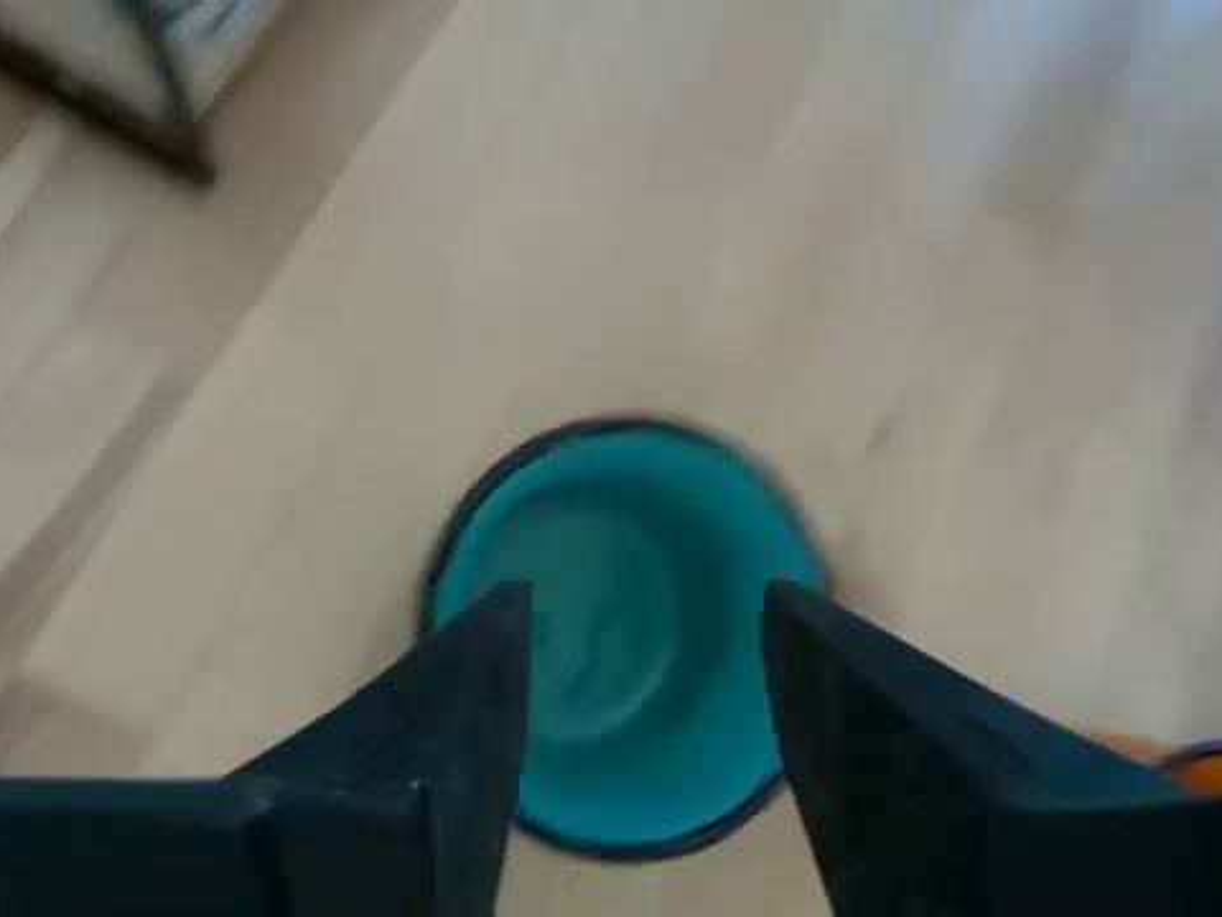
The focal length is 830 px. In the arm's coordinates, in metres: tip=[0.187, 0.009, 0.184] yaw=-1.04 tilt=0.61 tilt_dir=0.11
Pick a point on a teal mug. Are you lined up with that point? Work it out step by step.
Teal mug: pixel (625, 612)
Spot straight below the gripper: (450, 627)
Offset right in the picture ≈ 0.058 m
Offset up in the picture ≈ 0.004 m
Picture right, in the arm's axes = (cos(yaw), sin(yaw)) = (cos(-1.04), sin(-1.04)) = (0.506, -0.862)
Picture up, in the arm's axes = (-sin(yaw), cos(yaw)) = (0.862, 0.506)
Move = offset right × picture right + offset up × picture up = 0.058 × (0.506, -0.862) + 0.004 × (0.862, 0.506) = (0.033, -0.048) m
Target = tip + move = (0.187, 0.009) + (0.033, -0.048) = (0.220, -0.039) m
Distance to move = √(0.033² + (-0.048)²) = 0.058 m
Lined up (within 0.02 m)? 0.058 ≥ 0.02, so no
